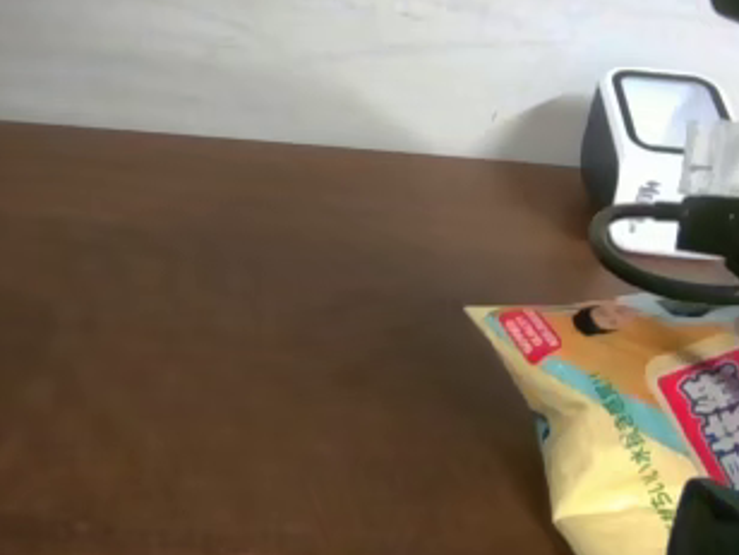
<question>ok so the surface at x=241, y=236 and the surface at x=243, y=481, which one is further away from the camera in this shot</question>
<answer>the surface at x=241, y=236</answer>
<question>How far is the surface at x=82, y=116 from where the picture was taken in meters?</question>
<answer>0.614 m</answer>
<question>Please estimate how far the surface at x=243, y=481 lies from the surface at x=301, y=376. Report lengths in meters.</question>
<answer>0.074 m</answer>
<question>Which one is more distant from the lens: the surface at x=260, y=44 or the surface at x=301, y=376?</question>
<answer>the surface at x=260, y=44</answer>
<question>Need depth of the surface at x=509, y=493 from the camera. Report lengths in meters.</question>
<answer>0.339 m</answer>
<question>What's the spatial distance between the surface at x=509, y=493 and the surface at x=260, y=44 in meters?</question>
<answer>0.397 m</answer>
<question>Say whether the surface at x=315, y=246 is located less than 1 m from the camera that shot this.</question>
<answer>yes</answer>
